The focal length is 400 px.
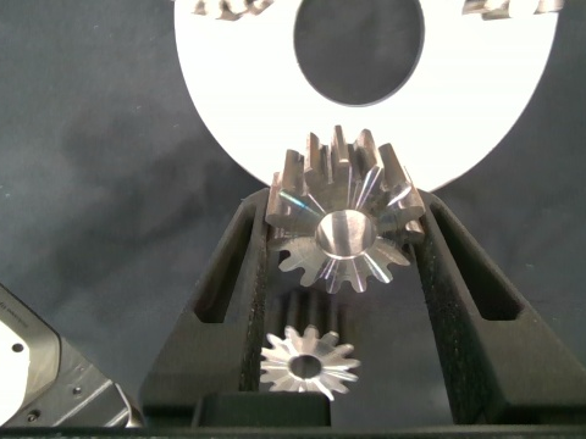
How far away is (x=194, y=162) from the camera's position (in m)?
0.179

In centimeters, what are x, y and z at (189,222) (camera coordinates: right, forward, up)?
(-4.9, 19.2, -0.1)

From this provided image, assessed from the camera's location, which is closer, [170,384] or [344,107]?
[170,384]

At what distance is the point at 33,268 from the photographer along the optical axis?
0.211 meters

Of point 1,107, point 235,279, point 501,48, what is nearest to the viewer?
point 235,279

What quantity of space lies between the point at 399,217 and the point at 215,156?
0.102 meters

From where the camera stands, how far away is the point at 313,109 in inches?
6.31

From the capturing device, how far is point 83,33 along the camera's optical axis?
160 mm

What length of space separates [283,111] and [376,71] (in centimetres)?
4.0

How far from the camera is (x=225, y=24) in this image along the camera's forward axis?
0.151 metres

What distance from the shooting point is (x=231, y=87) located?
0.525 feet

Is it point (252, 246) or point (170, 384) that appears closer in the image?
point (170, 384)

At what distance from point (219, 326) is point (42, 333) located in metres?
0.297

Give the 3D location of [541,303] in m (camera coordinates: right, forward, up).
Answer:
(0.125, 0.194, -0.042)

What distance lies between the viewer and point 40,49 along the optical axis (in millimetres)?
164

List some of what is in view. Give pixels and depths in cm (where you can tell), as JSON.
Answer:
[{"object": "smaller gear", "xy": [343, 227], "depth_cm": 10.2}, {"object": "white ring plate", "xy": [260, 110]}]

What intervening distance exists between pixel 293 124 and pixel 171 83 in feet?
0.176

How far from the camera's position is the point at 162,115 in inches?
6.73
